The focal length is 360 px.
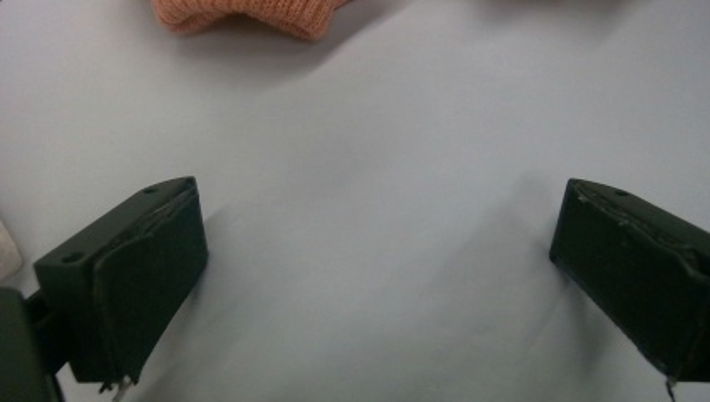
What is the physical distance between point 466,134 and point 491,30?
0.154 ft

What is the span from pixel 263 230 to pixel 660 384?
0.345 feet

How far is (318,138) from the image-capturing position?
0.368 feet

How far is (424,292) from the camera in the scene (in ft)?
0.310

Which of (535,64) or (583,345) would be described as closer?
(583,345)

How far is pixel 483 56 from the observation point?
5.00 inches

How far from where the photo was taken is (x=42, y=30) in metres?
0.127

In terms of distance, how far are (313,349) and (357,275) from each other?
0.021 meters

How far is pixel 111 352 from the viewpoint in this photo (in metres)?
0.057

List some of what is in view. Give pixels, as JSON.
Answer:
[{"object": "knitted cuff", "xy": [252, 14]}]

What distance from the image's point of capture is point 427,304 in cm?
9.3

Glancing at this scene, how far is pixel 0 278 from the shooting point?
0.293 feet

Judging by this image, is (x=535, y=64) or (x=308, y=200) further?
(x=535, y=64)

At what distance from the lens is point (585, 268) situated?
3.05 inches

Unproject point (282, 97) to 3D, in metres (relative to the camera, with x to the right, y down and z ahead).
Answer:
(-0.024, -0.034, 0.118)

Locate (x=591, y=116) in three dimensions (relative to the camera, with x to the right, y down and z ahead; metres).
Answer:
(0.077, -0.028, 0.118)

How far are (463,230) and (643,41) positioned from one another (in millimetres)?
103
